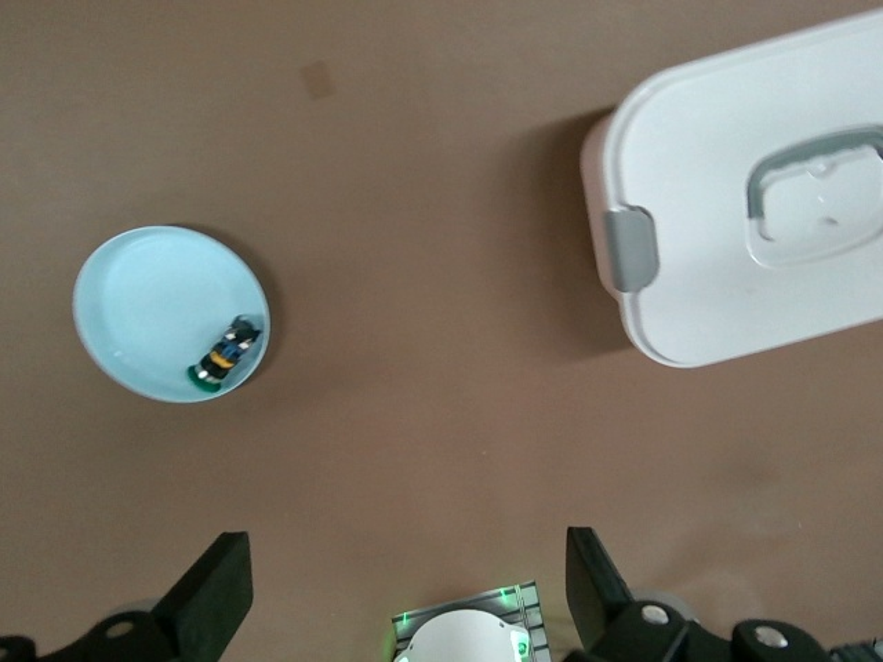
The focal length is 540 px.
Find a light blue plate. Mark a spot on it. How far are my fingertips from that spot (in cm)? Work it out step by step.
Where the fingertips would meet: pixel (412, 539), depth ≈ 16.4 cm
Light blue plate: pixel (160, 290), depth ≈ 54.0 cm
Forward = object depth − fingertip depth = 54.0 − 16.4 = 37.6 cm
Right of the fingertips ≈ -27.9 cm
Down from the fingertips ≈ -11.0 cm
Distance = √(forward² + right² + down²) = √(37.6² + (-27.9)² + (-11.0)²) = 48.1 cm
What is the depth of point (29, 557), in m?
0.63
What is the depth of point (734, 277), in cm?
42.5
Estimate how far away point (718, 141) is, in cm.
39.0
